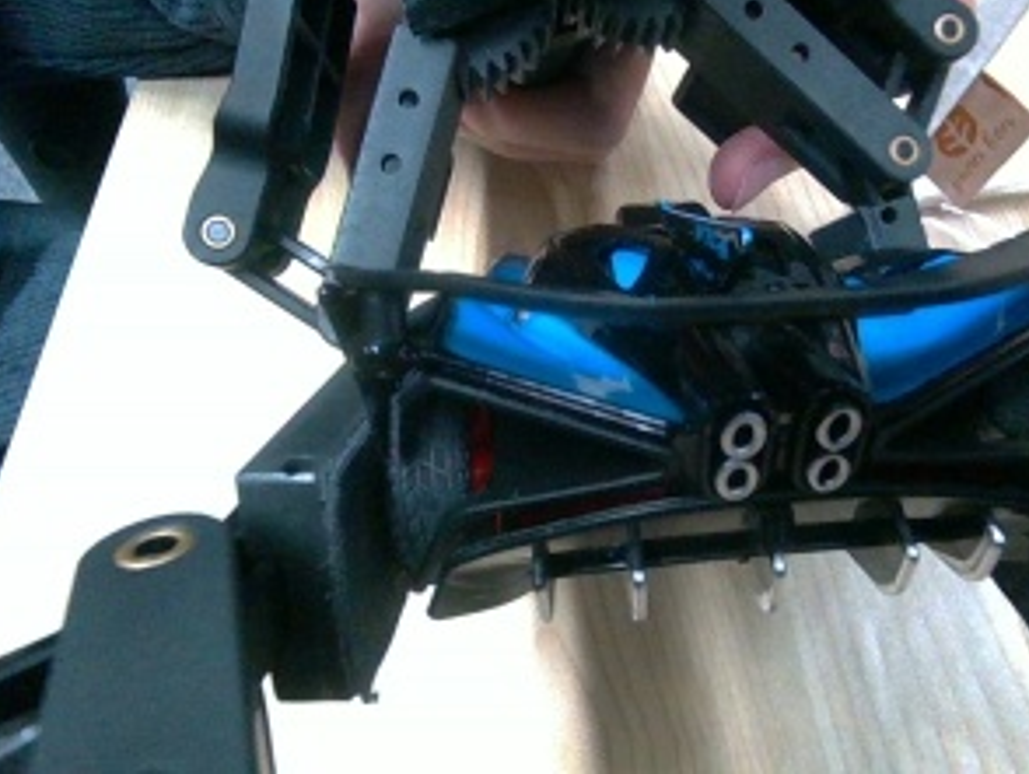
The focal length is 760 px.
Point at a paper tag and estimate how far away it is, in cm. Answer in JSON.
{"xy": [988, 127], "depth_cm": 17.5}
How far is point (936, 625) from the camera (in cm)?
16.1
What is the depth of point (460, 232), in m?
0.22
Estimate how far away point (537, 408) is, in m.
0.08
